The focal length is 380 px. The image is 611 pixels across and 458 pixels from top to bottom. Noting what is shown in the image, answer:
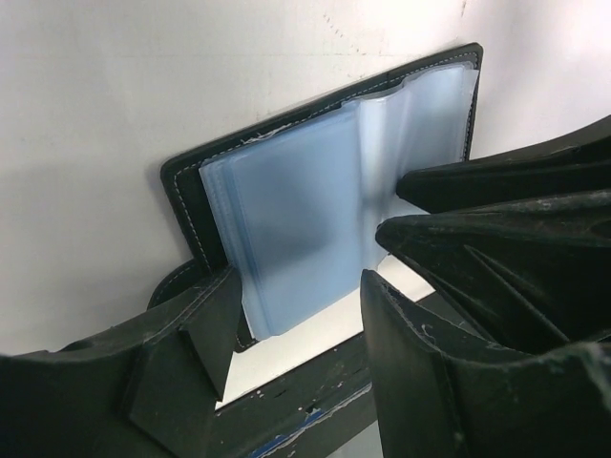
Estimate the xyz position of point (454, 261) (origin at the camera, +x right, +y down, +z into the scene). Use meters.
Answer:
(0.059, 0.012, 0.150)

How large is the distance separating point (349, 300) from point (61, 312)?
146mm

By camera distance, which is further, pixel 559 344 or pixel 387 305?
pixel 559 344

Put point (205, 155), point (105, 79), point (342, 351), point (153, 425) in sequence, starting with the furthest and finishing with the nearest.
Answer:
point (342, 351) → point (205, 155) → point (105, 79) → point (153, 425)

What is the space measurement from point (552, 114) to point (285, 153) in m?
0.24

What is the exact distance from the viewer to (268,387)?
0.702ft

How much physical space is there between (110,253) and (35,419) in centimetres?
8.3

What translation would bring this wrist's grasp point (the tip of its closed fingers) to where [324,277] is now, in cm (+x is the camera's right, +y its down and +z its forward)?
(1.1, 0.4, 2.3)

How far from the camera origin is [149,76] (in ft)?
0.34

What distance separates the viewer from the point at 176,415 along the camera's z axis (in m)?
0.08

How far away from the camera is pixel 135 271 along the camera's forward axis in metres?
0.13

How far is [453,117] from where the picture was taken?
18.2 centimetres

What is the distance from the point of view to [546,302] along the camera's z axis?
138 millimetres

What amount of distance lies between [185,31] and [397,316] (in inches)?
3.79

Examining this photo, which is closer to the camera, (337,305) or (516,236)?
(516,236)

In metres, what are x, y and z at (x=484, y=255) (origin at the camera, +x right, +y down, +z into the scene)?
(0.067, 0.009, 0.142)

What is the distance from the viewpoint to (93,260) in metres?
0.12

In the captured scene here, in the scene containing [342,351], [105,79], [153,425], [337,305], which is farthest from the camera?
[342,351]

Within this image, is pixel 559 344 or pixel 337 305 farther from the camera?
pixel 337 305

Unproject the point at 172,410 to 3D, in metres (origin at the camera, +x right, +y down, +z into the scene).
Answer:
(-0.029, 0.038, 0.078)

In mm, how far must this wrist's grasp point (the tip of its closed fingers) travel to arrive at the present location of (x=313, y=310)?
38

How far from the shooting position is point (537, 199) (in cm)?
13.3

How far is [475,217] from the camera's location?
0.462ft

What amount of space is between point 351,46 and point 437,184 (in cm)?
7.9

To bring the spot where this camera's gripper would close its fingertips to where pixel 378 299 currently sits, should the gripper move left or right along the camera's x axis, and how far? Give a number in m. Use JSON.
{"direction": "right", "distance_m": 0.024}

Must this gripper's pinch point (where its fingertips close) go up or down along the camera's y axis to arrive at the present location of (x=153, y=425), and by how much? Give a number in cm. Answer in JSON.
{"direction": "down", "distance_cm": 2.1}

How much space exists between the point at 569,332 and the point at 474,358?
0.10m
